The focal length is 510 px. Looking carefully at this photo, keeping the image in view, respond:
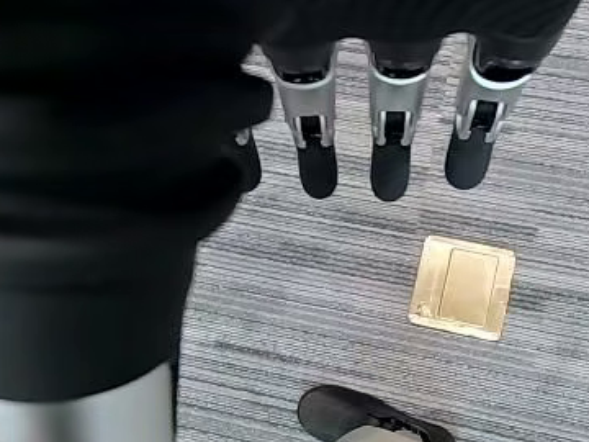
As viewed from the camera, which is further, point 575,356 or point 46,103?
point 575,356

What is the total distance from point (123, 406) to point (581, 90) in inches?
25.79

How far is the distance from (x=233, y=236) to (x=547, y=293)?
36.6 centimetres

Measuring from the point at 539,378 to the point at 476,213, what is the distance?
0.20 m

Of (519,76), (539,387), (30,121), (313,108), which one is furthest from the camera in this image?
(539,387)

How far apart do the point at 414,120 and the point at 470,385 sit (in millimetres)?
446

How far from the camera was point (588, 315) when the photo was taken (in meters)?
0.53

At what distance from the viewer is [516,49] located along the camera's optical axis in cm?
10.3

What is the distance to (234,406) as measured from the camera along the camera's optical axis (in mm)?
565

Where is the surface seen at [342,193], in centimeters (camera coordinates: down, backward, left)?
(-3.1, -61.6, -5.7)

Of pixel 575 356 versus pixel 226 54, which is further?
pixel 575 356

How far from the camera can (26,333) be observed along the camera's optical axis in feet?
0.18

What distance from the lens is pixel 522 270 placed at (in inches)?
21.86

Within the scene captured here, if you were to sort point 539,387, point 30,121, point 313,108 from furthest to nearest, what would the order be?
point 539,387, point 313,108, point 30,121

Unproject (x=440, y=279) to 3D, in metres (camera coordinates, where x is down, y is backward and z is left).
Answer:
(0.063, -0.560, -0.163)

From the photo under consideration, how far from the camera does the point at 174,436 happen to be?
2.90 inches

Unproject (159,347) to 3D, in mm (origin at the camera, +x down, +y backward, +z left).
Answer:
(16, -64, 16)

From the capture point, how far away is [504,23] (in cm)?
8.1

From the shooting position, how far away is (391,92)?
0.15 m

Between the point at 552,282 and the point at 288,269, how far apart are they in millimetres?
299

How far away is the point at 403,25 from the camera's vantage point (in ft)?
0.26

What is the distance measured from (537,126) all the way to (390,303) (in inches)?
10.32

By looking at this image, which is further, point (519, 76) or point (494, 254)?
point (494, 254)
